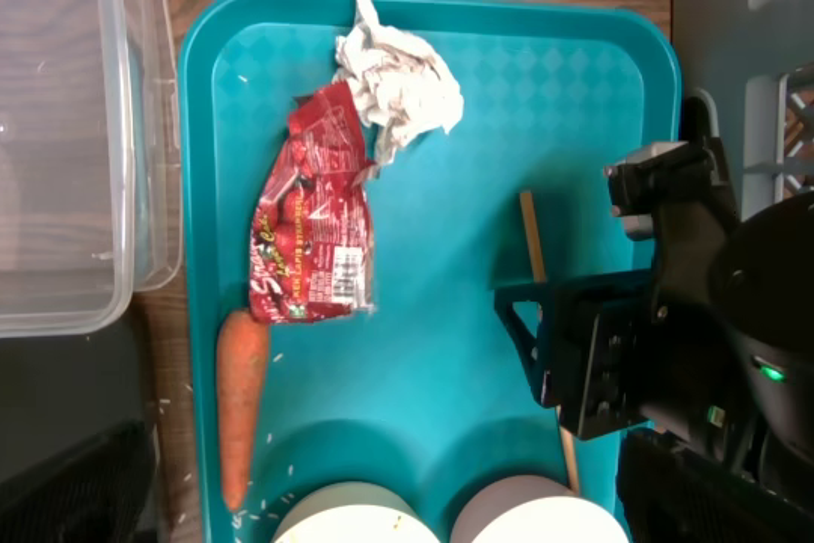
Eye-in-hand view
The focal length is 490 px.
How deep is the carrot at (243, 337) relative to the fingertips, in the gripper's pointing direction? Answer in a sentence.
Only counting the approach direction, the carrot at (243, 337) is forward of the fingertip plane by 16.2 cm.
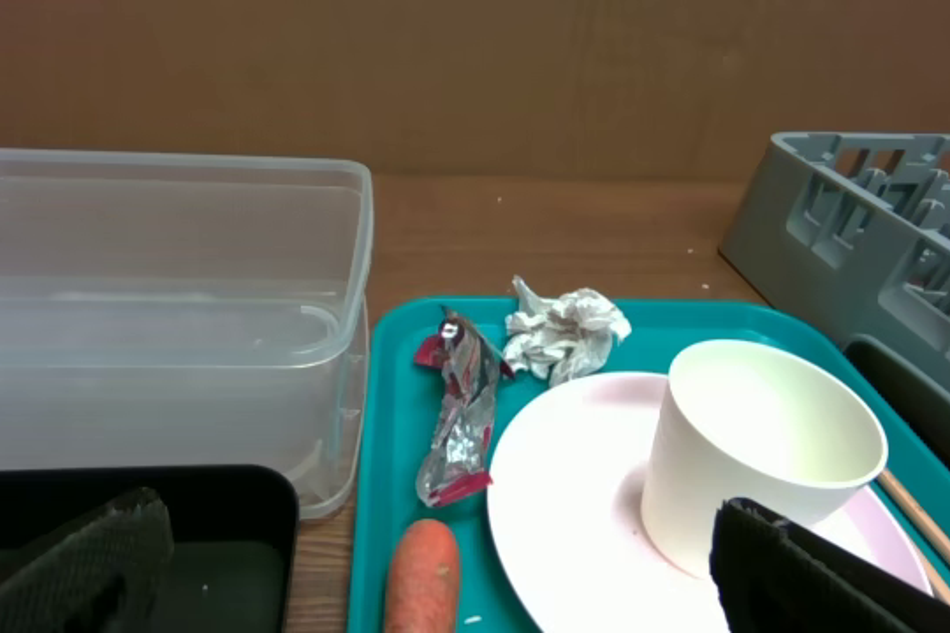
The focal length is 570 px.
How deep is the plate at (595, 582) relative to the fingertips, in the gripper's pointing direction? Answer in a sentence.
Only counting the approach direction, the plate at (595, 582) is forward of the fingertip plane by 10.1 cm.
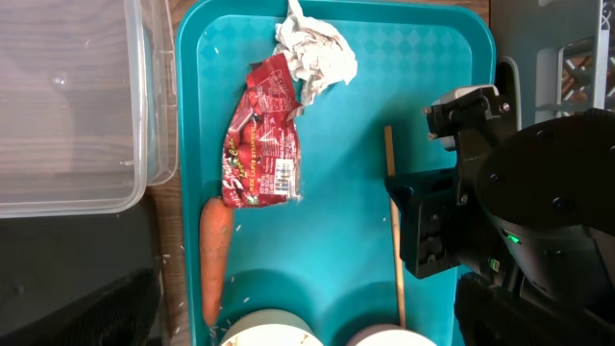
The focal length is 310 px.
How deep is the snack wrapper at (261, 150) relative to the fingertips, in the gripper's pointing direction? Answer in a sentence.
Only counting the approach direction, the snack wrapper at (261, 150) is forward of the fingertip plane by 19.0 cm.
